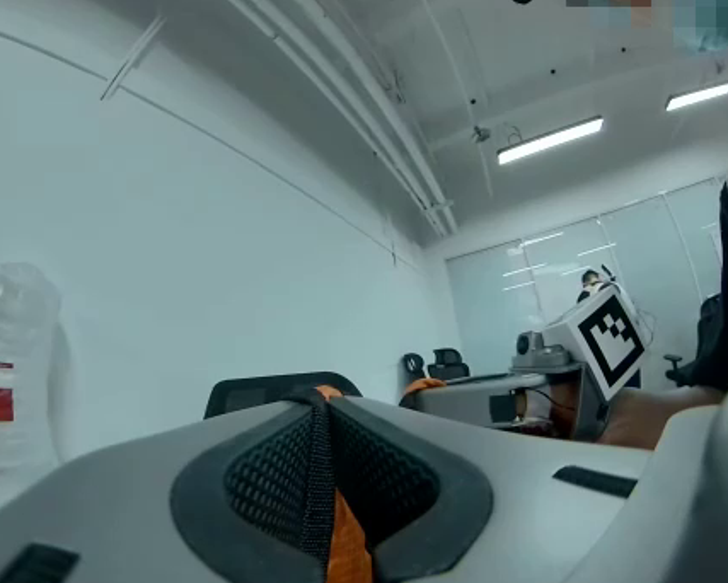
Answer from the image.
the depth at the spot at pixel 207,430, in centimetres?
Around 7.0 centimetres.

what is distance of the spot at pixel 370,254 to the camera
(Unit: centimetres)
About 217.2 centimetres from the camera.

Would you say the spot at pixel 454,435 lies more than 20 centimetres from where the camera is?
No

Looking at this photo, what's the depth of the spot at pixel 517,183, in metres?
It's about 3.408 metres away.

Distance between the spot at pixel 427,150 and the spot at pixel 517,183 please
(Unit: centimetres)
Best guess: 158.9 centimetres.

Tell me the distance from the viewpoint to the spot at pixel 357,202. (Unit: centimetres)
Around 219.7 centimetres.

